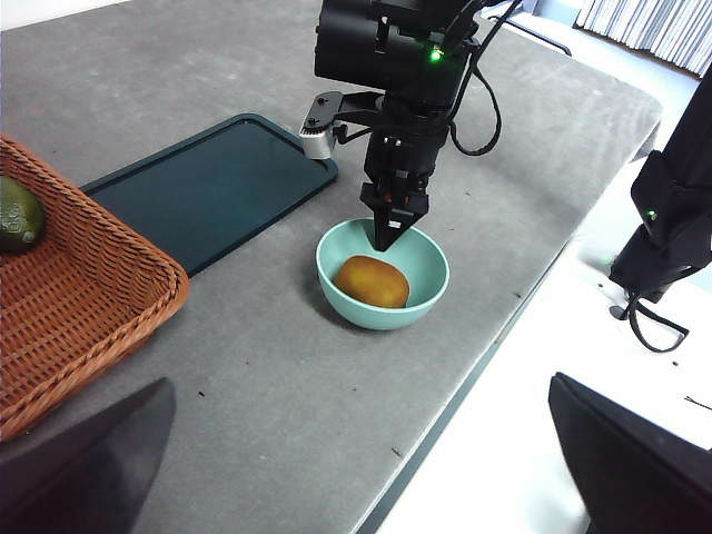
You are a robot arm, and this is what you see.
### As seen in the frame, on which horizontal side of the fingertips is the green fruit at (20, 208)?
Left

### Does shifting the gripper rightward move it away from the mint-green bowl at (414, 255)?
No

### Someone wants to drag the wicker basket at (87, 295) to the mint-green bowl at (414, 255). Do they drag it right or left in the picture?
Right

### In the image, to move the green fruit at (20, 208) to the wicker basket at (87, 295), is the direction down or up?
Down

